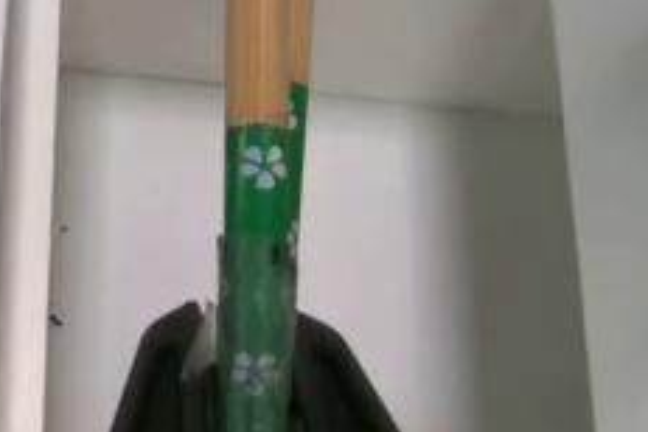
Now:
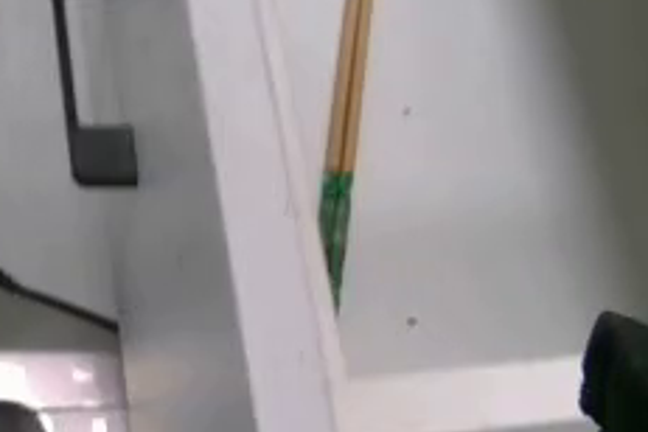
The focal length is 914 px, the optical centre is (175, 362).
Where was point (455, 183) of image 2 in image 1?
hidden
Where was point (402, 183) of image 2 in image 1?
hidden
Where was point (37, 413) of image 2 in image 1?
out of view
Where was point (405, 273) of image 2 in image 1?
out of view
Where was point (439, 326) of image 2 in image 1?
out of view
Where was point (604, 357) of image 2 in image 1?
on the gripper
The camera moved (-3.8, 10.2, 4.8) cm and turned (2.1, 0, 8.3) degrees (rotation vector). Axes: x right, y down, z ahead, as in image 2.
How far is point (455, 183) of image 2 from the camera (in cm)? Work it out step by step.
Match in image 1: hidden, so can't triangulate
Depth ≈ 41.0 cm
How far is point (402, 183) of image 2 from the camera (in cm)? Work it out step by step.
Match in image 1: hidden, so can't triangulate
Depth ≈ 40.7 cm
